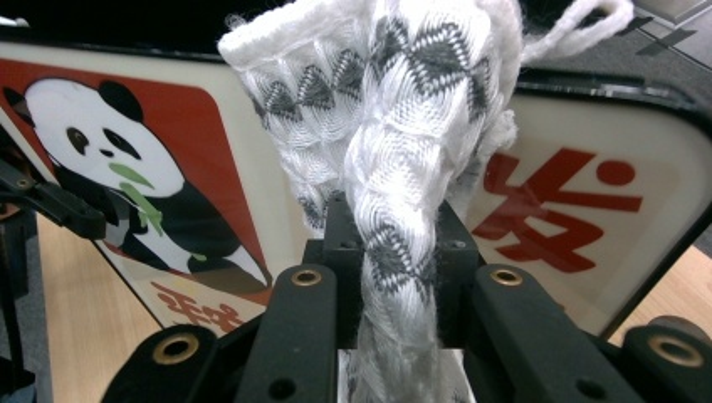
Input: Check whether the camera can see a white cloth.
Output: yes
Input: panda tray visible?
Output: yes
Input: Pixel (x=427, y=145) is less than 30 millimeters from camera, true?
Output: no
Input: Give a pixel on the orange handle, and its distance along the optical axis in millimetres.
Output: not found
